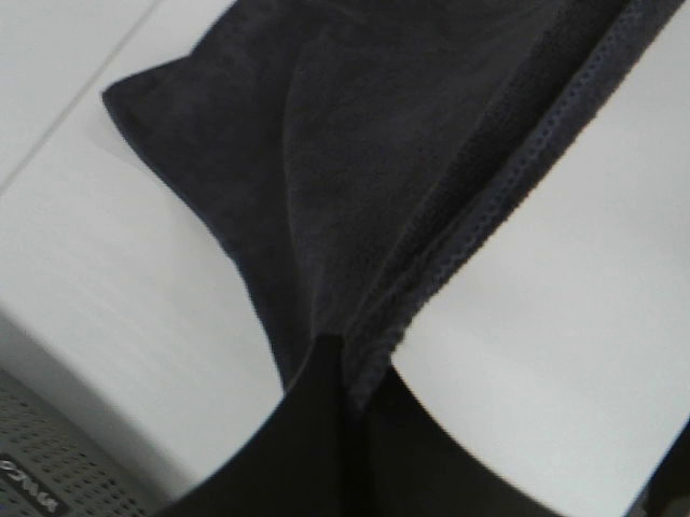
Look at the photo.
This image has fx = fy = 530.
**Question:** How far into the scene is the spot at [198, 452], counting from the camera? In cm, please. Return JSON.
**Answer:** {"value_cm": 42.2}

**Question:** Is the white table located at [561, 270] less than 18 centimetres from the camera? Return JSON.
**Answer:** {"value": false}

**Question:** In this picture, how far from the camera is the spot at [95, 415]? In cm, please. Return JSON.
**Answer:** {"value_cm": 43.3}

